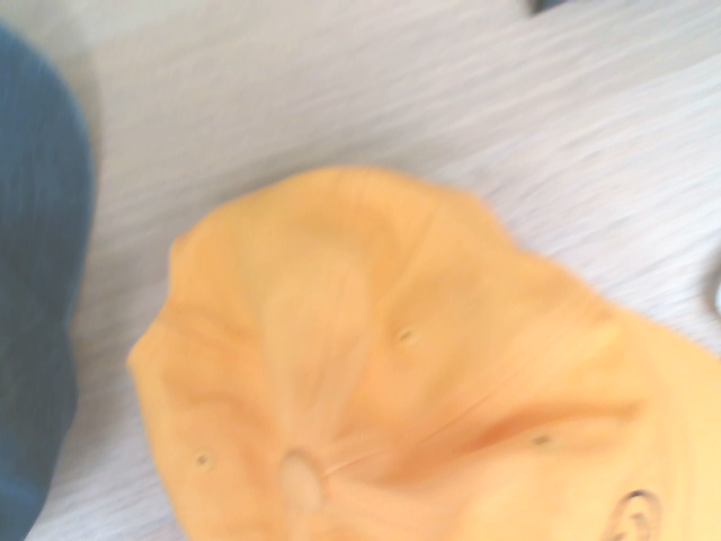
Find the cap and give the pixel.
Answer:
[383,372]

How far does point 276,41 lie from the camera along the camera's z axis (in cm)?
27.7

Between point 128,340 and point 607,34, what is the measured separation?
0.762 feet

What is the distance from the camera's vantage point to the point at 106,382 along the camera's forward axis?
0.925 feet

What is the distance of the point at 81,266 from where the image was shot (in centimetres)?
27.7

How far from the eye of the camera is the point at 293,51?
277 millimetres

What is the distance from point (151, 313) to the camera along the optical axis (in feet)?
0.923

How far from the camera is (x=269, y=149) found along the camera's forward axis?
280 millimetres

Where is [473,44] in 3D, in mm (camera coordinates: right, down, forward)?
(45, -90, 280)

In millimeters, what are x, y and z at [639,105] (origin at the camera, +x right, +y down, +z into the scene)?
(114, -65, 283)

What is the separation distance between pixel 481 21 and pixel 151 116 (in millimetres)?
139

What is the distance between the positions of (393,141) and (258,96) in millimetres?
58

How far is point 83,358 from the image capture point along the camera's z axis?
11.07 inches

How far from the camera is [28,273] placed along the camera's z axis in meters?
0.267

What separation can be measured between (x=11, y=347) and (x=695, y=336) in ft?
0.872
